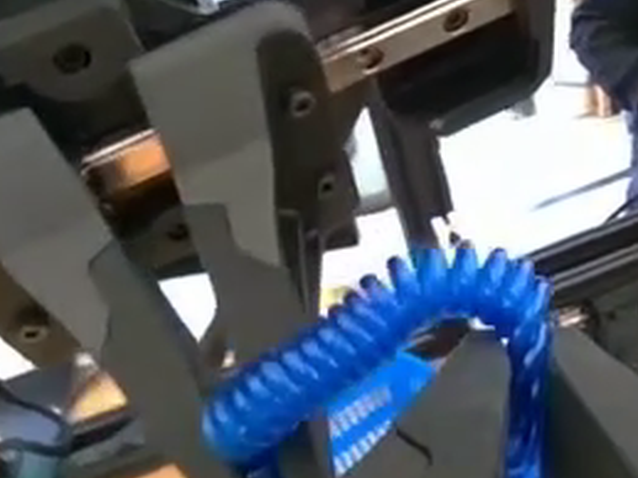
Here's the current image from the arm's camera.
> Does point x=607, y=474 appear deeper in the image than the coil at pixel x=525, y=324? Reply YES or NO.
NO
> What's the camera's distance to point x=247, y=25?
It's about 0.137 m away.
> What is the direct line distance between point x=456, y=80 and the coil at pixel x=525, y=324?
Best guess: 0.099 m.
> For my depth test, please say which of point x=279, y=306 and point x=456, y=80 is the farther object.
It would be point x=456, y=80.
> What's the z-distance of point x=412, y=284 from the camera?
It's about 0.103 m away.
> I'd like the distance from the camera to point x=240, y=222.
It's 0.133 m away.
